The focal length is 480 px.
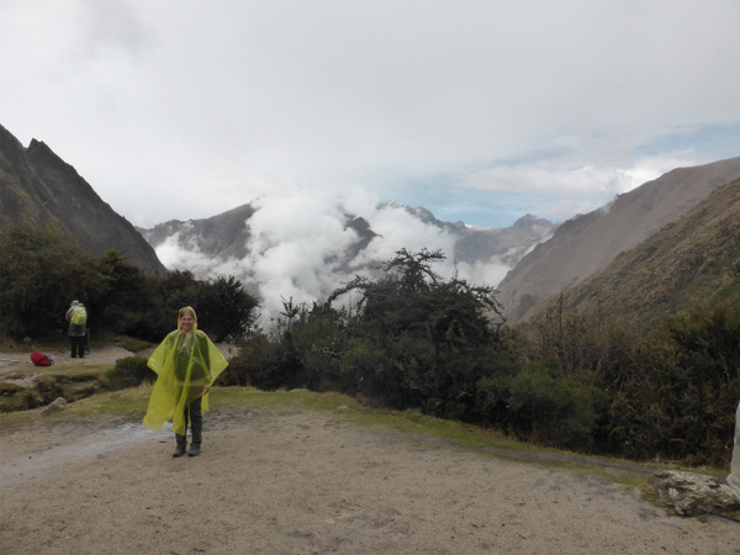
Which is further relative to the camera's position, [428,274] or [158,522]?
[428,274]

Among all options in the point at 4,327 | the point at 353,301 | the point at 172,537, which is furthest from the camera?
the point at 4,327

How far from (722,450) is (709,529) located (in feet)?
13.8

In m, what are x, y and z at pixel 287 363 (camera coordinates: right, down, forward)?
(-2.30, 2.40, 13.42)

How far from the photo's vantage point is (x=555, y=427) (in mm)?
8938

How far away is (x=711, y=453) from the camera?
7.78 meters

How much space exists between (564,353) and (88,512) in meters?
10.7

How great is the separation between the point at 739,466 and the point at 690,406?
4631 mm

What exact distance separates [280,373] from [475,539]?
9.83 meters

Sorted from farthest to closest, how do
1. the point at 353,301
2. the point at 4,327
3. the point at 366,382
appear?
the point at 4,327 > the point at 353,301 > the point at 366,382

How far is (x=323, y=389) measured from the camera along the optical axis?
41.0 feet

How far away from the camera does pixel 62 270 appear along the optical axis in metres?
19.2

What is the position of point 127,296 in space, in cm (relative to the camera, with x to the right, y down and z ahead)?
(-1236, 97, 2442)

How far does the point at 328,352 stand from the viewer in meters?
12.0

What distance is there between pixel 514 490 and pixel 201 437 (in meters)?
4.48

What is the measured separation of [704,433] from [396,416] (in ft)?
17.5

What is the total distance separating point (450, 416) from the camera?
9.80 m

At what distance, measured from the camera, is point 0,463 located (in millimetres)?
6273

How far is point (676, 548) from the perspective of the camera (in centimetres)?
407

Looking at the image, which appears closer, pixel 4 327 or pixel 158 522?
pixel 158 522

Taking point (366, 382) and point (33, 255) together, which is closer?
point (366, 382)

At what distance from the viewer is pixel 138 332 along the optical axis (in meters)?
23.8

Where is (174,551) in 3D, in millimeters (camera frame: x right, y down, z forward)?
(-1594, 2237, 3904)
